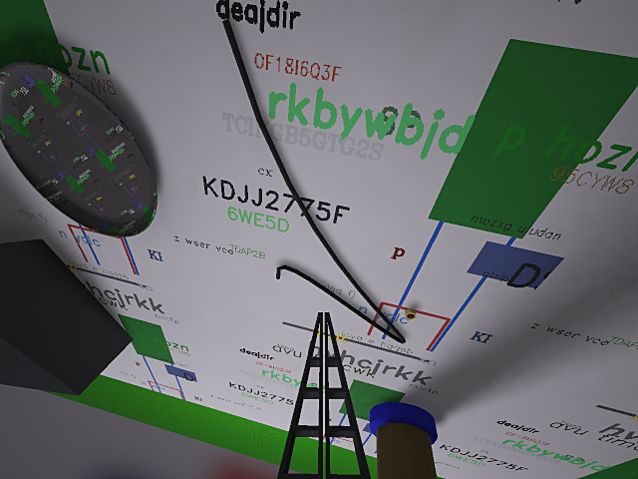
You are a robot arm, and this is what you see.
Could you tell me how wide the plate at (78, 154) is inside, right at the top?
139 mm

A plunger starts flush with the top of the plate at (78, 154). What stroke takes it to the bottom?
8 mm

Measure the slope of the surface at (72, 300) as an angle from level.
90 deg

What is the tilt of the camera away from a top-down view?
33 deg

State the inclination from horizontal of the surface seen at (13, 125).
24 deg

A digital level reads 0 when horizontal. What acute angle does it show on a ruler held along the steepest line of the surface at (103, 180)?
0 deg

